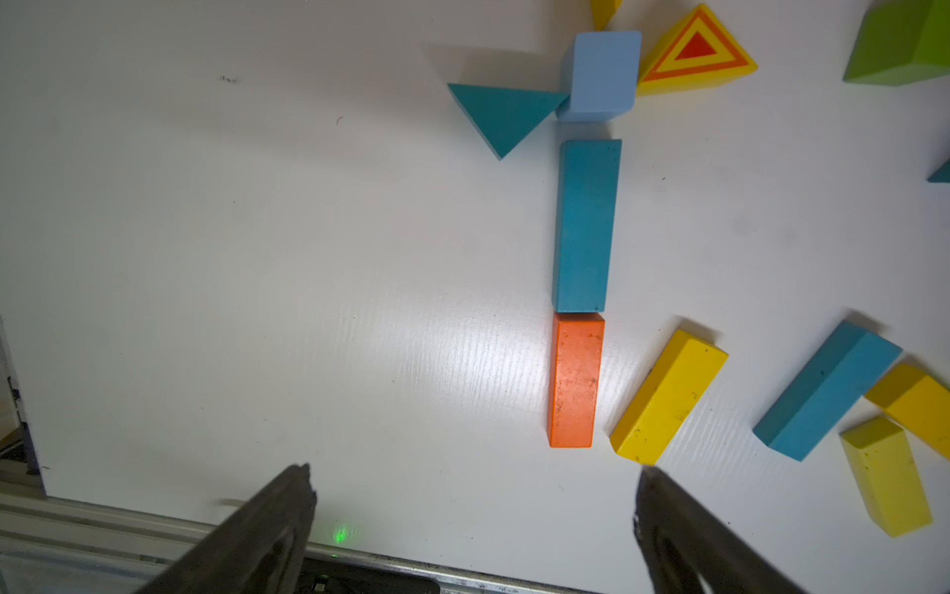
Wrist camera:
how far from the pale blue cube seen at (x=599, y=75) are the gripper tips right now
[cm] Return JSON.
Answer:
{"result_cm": 16.5}
